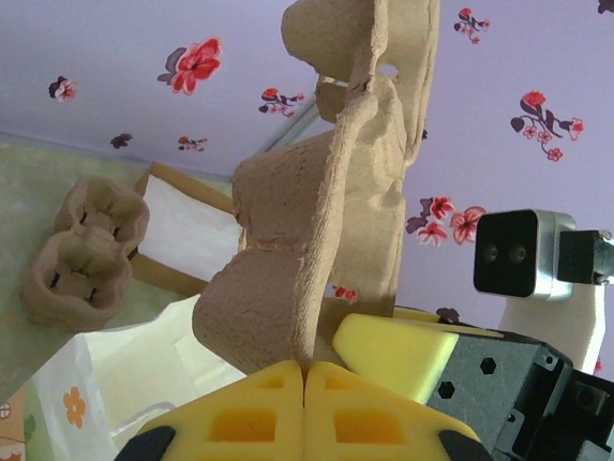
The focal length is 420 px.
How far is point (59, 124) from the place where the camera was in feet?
2.193

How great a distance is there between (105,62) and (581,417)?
0.688 meters

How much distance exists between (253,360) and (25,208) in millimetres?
599

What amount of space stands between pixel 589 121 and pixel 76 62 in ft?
2.461

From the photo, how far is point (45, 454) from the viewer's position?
0.288m

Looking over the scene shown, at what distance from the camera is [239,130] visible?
2.858ft

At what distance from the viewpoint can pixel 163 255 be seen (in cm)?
66.4

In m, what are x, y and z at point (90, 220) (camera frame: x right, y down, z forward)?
(-0.302, -0.014, 0.578)

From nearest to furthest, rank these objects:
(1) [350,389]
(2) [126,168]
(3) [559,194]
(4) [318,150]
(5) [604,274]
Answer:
(1) [350,389], (4) [318,150], (5) [604,274], (3) [559,194], (2) [126,168]

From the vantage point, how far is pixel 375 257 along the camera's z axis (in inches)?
6.82

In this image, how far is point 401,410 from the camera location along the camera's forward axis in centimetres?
7.1

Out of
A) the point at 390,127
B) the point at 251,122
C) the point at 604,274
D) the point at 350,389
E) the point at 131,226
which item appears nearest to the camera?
the point at 350,389

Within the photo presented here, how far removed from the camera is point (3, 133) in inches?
24.58

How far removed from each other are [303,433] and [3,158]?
703 millimetres

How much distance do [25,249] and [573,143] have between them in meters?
0.787

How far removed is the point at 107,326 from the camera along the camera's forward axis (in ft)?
1.846

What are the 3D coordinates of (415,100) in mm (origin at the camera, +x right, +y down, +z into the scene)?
(39, -47, 151)

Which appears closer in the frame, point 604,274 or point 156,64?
point 604,274

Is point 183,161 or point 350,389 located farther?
point 183,161

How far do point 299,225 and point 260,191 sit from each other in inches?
0.82

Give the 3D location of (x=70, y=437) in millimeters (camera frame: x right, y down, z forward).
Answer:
(-152, 133, 266)

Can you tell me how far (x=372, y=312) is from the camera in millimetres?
169

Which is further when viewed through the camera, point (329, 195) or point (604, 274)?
point (604, 274)
